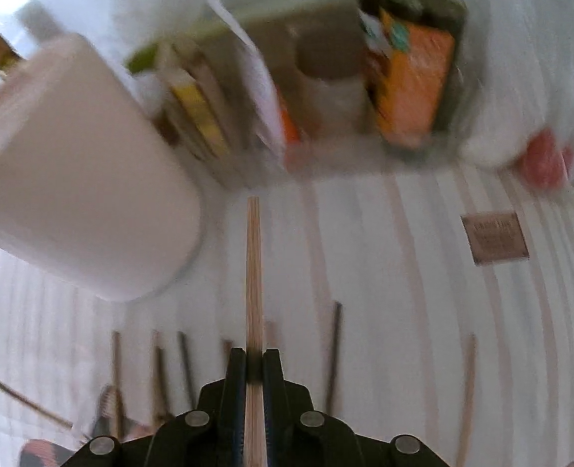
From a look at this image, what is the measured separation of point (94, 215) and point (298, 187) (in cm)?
18.4

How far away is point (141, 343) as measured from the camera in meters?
0.250

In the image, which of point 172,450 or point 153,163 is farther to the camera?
point 153,163

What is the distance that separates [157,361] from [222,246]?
0.400 ft

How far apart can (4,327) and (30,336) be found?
6.8 centimetres

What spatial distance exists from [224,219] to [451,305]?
221mm

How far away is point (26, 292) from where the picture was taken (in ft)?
0.939

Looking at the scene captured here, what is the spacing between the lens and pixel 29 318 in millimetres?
271

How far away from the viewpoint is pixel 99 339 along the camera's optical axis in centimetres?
25.4

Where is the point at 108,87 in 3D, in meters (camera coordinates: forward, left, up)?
(0.154, 0.106, 0.096)

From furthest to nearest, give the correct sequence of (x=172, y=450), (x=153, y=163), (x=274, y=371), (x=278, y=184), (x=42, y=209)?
(x=278, y=184), (x=153, y=163), (x=42, y=209), (x=274, y=371), (x=172, y=450)

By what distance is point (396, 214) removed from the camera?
27.3 centimetres

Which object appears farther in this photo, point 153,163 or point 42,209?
point 153,163

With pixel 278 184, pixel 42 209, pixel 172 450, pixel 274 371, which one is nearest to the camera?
pixel 172 450

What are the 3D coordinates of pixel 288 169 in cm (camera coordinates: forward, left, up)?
(29.1, -0.2, 6.1)

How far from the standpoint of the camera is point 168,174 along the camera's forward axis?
0.234m

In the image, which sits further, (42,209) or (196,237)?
(196,237)

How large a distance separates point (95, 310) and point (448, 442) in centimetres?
35.7

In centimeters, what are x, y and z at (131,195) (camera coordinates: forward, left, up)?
(19.3, 10.6, 2.9)

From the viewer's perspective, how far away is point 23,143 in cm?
10.8

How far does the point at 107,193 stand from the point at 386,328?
0.751 ft

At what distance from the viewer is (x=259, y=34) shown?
0.848 ft

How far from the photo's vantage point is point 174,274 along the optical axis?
0.268 meters
